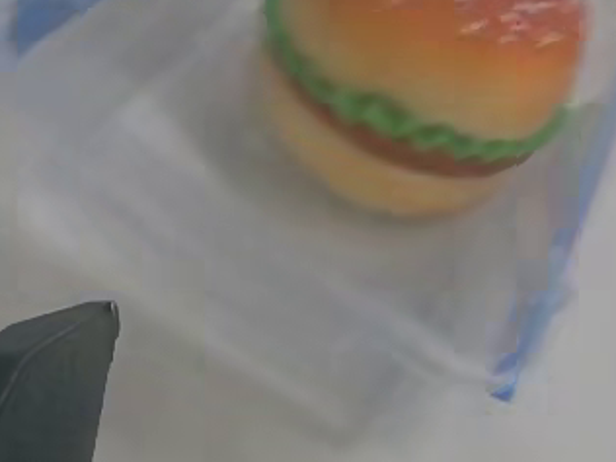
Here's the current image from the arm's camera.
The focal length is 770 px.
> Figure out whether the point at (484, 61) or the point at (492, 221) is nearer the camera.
The point at (484, 61)
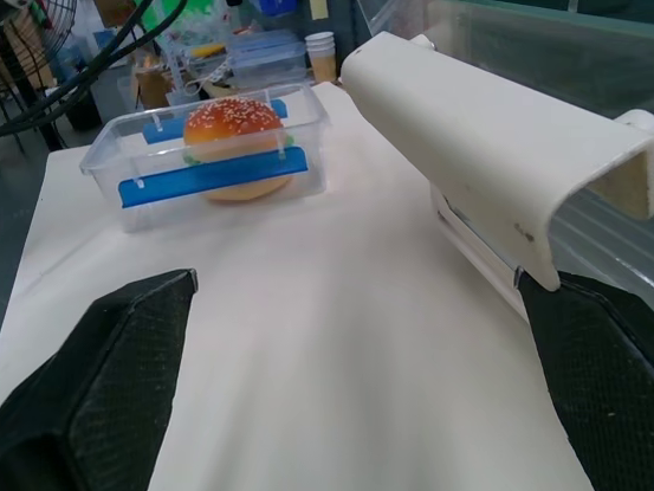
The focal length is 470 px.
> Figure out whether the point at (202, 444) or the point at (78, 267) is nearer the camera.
The point at (202, 444)
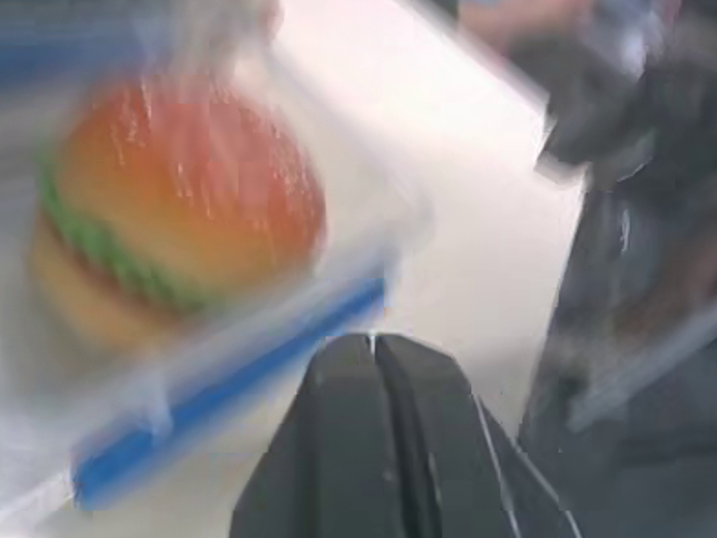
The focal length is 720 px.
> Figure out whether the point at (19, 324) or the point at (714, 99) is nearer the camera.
The point at (19, 324)
